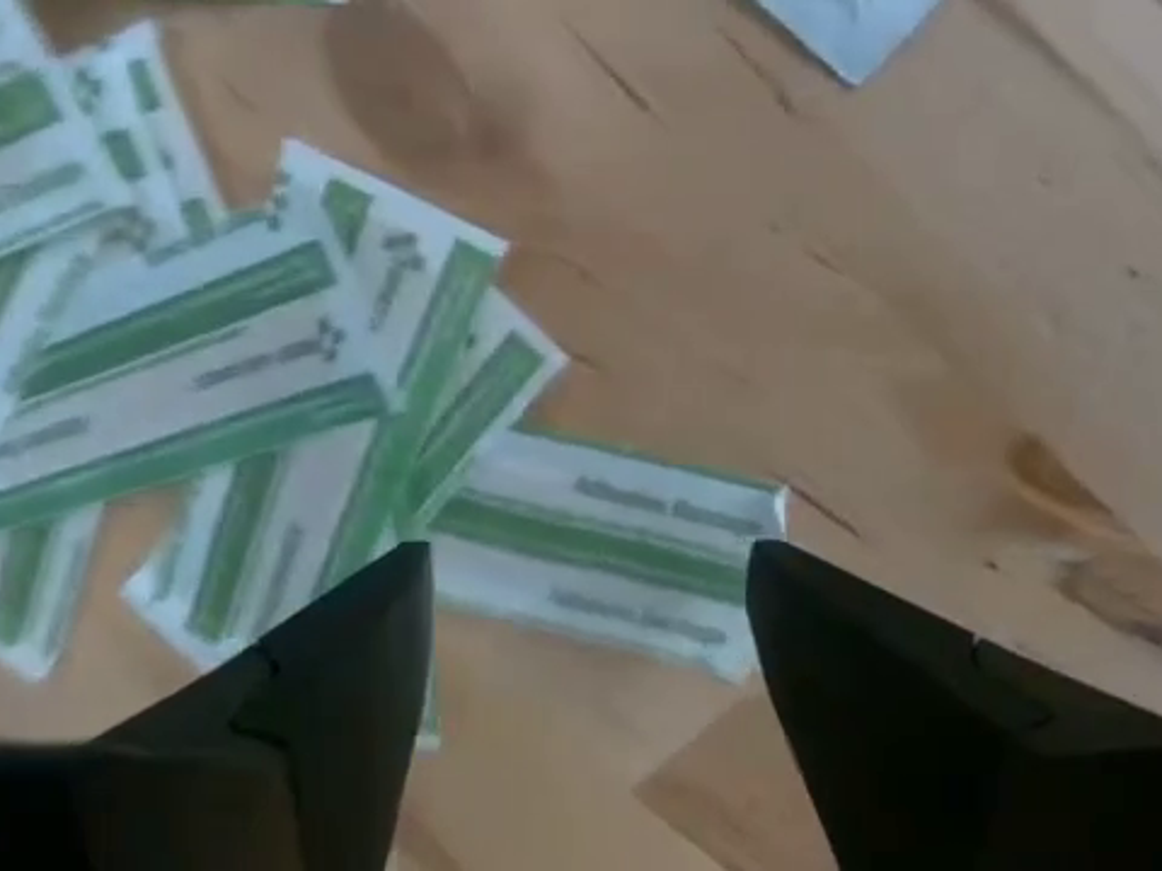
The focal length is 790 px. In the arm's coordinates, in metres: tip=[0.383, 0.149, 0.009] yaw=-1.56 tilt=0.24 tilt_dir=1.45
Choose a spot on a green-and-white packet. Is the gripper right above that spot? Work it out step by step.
Green-and-white packet: at (591, 535)
Spot straight below the gripper: (618, 523)
Gap right in the image ≈ -0.004 m
Gap up in the image ≈ -0.003 m
Image right, in the arm's axes = (cos(yaw), sin(yaw)) = (cos(-1.56), sin(-1.56)) = (0.011, -1.000)
Image up, in the arm's axes = (-sin(yaw), cos(yaw)) = (1.000, 0.011)
Move = gap right · image right + gap up · image up = -0.004 · (0.011, -1.000) + (-0.003) · (1.000, 0.011) = (-0.003, 0.004) m
New position = tip + move = (0.383, 0.149) + (-0.003, 0.004) = (0.380, 0.153) m
Length of the move = √((-0.003)² + 0.004²) = 0.005 m
Lined up (within 0.02 m)? 0.005 < 0.02, so yes
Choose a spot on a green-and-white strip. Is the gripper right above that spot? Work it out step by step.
Green-and-white strip: at (509, 366)
Spot straight below the gripper: (618, 523)
Gap right in the image ≈ -0.017 m
Gap up in the image ≈ 0.024 m
Image right, in the arm's axes = (cos(yaw), sin(yaw)) = (cos(-1.56), sin(-1.56)) = (0.011, -1.000)
Image up, in the arm's axes = (-sin(yaw), cos(yaw)) = (1.000, 0.011)
Move = gap right · image right + gap up · image up = -0.017 · (0.011, -1.000) + 0.024 · (1.000, 0.011) = (0.024, 0.017) m
New position = tip + move = (0.383, 0.149) + (0.024, 0.017) = (0.407, 0.166) m
Length of the move = √(0.024² + 0.017²) = 0.029 m
Lined up (within 0.02 m)? 0.029 ≥ 0.02, so no
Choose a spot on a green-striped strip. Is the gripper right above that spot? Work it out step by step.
Green-striped strip: at (289, 277)
Spot straight below the gripper: (618, 523)
Gap right in the image ≈ -0.052 m
Gap up in the image ≈ 0.037 m
Image right, in the arm's axes = (cos(yaw), sin(yaw)) = (cos(-1.56), sin(-1.56)) = (0.011, -1.000)
Image up, in the arm's axes = (-sin(yaw), cos(yaw)) = (1.000, 0.011)
Move = gap right · image right + gap up · image up = -0.052 · (0.011, -1.000) + 0.037 · (1.000, 0.011) = (0.036, 0.052) m
New position = tip + move = (0.383, 0.149) + (0.036, 0.052) = (0.419, 0.201) m
Length of the move = √(0.036² + 0.052²) = 0.063 m
Lined up (within 0.02 m)? 0.063 ≥ 0.02, so no
